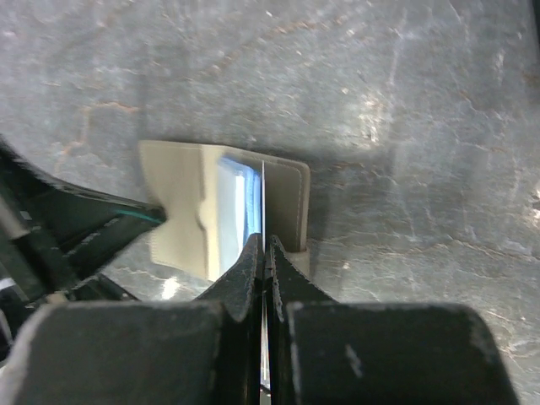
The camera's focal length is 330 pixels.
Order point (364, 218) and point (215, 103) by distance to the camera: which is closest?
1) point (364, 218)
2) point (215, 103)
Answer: 1)
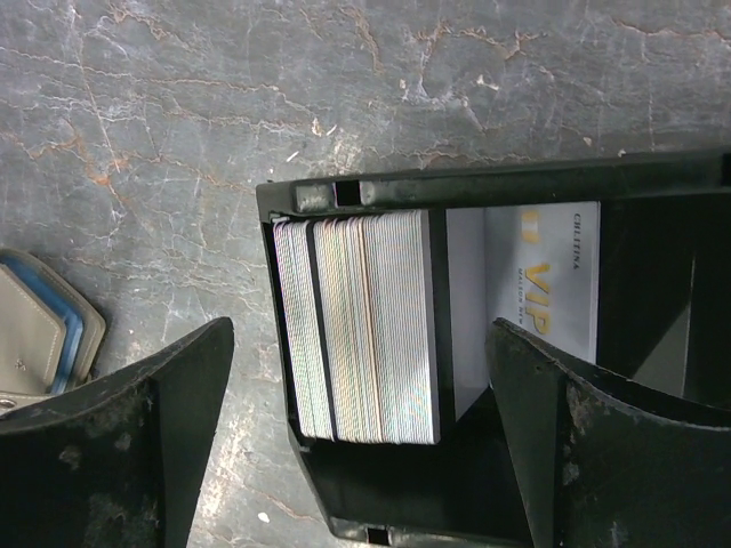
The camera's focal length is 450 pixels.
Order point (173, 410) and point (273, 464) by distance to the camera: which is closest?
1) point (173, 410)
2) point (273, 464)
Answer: 1)
